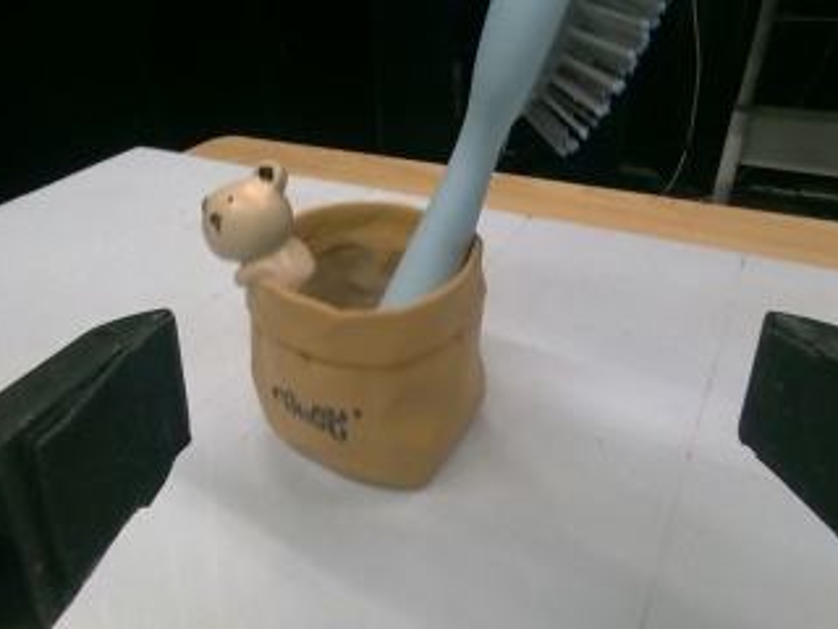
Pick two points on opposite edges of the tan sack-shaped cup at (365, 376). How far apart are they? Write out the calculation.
Real span: about 9.8 cm
Opposite edges: (365, 203), (365, 480)
Span in the image = 480 - 203 = 277 px
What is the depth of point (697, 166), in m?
1.556
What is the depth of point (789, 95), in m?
1.324
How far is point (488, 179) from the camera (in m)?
0.169
